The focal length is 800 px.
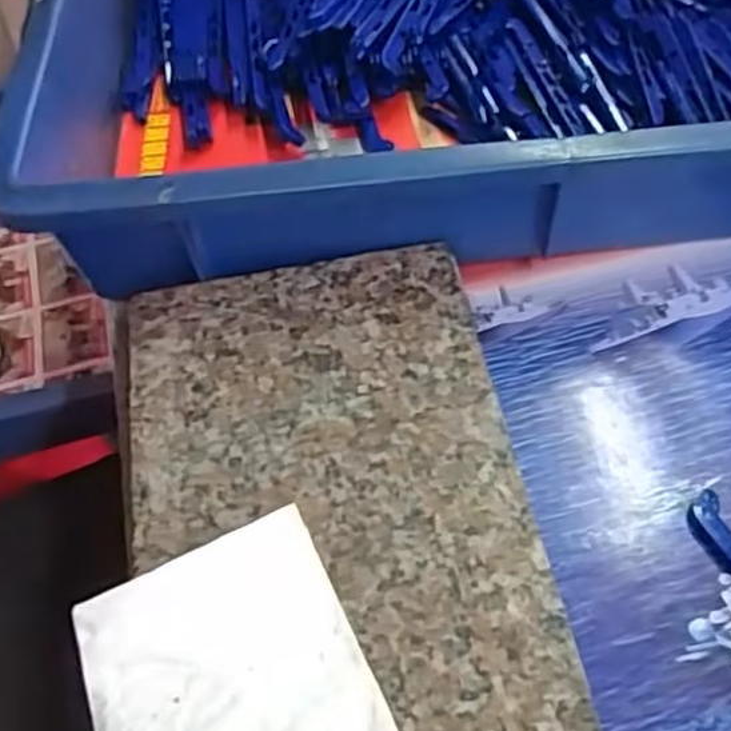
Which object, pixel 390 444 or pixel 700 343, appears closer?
pixel 390 444

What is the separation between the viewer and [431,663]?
246mm

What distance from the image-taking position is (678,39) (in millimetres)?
383

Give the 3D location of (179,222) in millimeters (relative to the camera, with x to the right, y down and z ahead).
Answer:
(-68, -53, 298)

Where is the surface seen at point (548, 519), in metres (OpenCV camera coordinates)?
(0.068, 0.056, 0.292)

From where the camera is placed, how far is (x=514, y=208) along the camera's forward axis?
313 millimetres

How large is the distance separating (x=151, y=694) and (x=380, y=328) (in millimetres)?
148

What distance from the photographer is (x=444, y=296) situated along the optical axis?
321 mm

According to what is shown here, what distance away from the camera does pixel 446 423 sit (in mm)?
290

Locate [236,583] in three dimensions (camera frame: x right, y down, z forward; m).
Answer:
(-0.040, 0.068, 0.257)

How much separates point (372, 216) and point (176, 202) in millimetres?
73

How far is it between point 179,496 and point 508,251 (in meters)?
0.172

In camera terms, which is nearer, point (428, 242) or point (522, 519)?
point (522, 519)

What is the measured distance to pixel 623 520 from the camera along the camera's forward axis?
0.291 m

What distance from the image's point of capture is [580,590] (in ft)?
0.909

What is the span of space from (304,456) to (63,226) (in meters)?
0.122

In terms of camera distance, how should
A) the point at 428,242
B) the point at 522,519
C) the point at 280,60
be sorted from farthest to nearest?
the point at 280,60 → the point at 428,242 → the point at 522,519

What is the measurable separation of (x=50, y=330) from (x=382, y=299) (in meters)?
0.336

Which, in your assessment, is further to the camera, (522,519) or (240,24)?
(240,24)

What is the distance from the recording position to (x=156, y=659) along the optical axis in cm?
25.1

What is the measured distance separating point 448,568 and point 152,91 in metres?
0.304

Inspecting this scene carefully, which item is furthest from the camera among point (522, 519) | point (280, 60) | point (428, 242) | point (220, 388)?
point (280, 60)

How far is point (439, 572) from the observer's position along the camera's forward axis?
26.0cm
